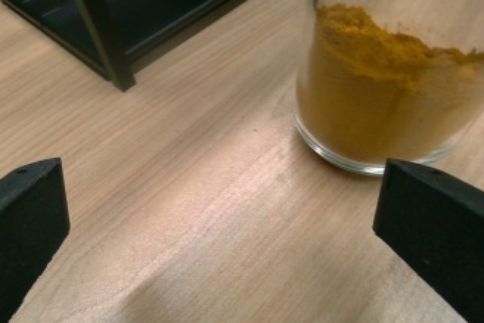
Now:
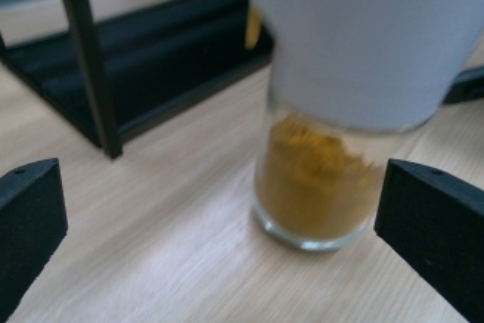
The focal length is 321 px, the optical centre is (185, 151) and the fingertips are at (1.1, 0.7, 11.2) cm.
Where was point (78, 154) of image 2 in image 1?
[86, 88]
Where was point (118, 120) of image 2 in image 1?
[125, 45]
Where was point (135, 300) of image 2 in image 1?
[155, 246]
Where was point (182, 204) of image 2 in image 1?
[205, 134]
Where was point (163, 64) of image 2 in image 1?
out of view
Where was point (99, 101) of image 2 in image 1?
[96, 29]
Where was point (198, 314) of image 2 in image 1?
[233, 261]
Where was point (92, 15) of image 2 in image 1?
out of view
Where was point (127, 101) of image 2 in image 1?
[135, 23]
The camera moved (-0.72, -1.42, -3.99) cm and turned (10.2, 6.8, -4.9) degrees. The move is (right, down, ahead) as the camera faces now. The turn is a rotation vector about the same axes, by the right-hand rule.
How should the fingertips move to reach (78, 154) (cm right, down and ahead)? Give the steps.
Match in image 1: (86, 88)
Lens distortion: small
Without the rotation = (86, 88) rotated by (-10.2, -6.8, 4.9) degrees = (49, 134)
Shift in x = 49 - 78 = -29 px
Pixels from centre = 49 - 185 = -136 px
Depth = (focal length * move right - pixels from centre * move ahead) / shift = (321 * (-0.72) - (-136) * (-3.99)) / (-29) = (-231.12 - 542.64) / (-29) = -773.76 / (-29) = 26.7 cm
Right of the camera = (x - centre x) * depth / focal length = (78 - 185) * 26.7 / 321 = -8.9 cm
Down from the camera = (y - centre y) * depth / focal length = (154 - 151) * 26.7 / 321 = 0.2 cm
From the fingertips = (right, down, depth) - fingertips = (-8.9, 0.2, 26.7) - (1.1, 0.7, 11.2) = (-10.0, -0.5, 15.5) cm
Is that point where the fingertips would close? no
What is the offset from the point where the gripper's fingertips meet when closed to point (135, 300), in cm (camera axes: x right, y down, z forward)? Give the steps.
Match in image 1: (155, 246)
Lens distortion: small
Without the rotation = (155, 246) rotated by (-10.2, -6.8, 4.9) degrees = (101, 310)
Shift in x = 101 - 135 = -34 px
Pixels from centre = 101 - 185 = -84 px
Depth = (focal length * move right - pixels from centre * move ahead) / shift = (321 * (-0.72) - (-84) * (-3.99)) / (-34) = (-231.12 - 335.16) / (-34) = -566.28 / (-34) = 16.7 cm
Right of the camera = (x - centre x) * depth / focal length = (135 - 185) * 16.7 / 321 = -2.6 cm
Down from the camera = (y - centre y) * depth / focal length = (300 - 151) * 16.7 / 321 = 7.8 cm
From the fingertips = (right, down, depth) - fingertips = (-2.6, 7.8, 16.7) - (1.1, 0.7, 11.2) = (-3.7, 7.1, 5.5) cm
Is that point where the fingertips would close? no
